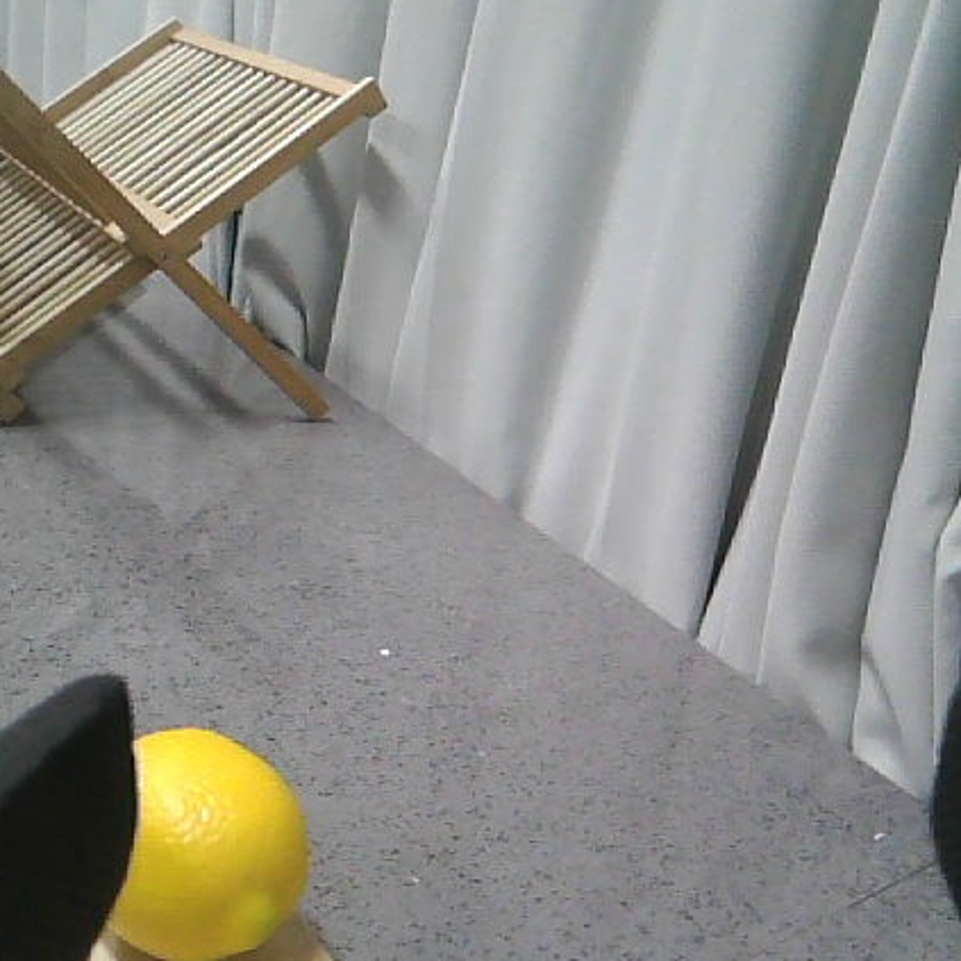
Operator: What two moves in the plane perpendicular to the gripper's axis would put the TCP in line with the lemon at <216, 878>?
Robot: It's 9.9 centimeters left and 16.6 centimeters down.
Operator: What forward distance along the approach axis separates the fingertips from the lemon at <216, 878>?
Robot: That'd be 16.9 centimeters.
